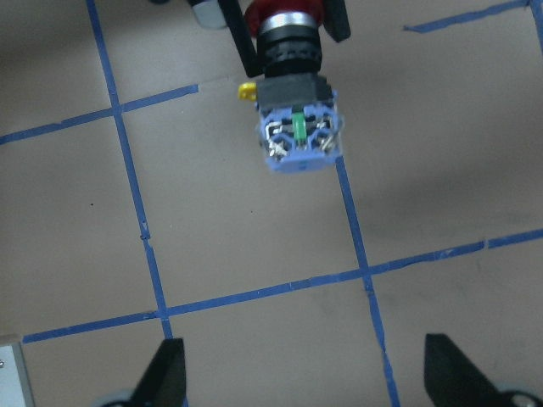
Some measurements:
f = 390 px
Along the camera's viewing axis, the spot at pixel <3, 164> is 49 centimeters out.
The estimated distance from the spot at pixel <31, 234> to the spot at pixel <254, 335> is 30 centimeters.
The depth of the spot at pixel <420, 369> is 44 centimeters.
